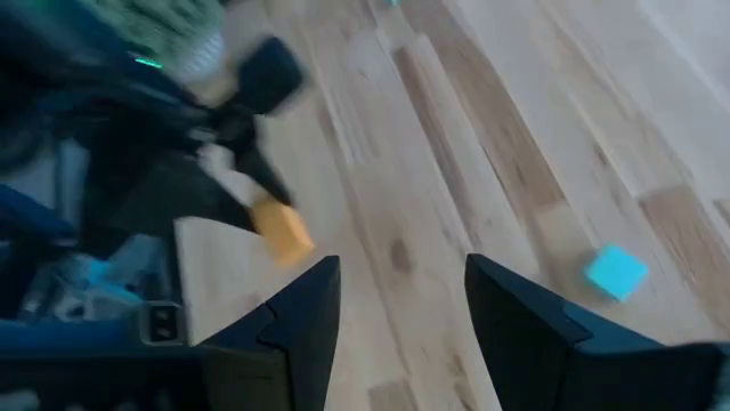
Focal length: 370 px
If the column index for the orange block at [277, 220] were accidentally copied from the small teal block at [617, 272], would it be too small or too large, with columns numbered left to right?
Too large
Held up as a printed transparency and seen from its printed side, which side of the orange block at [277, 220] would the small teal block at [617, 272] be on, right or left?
Right
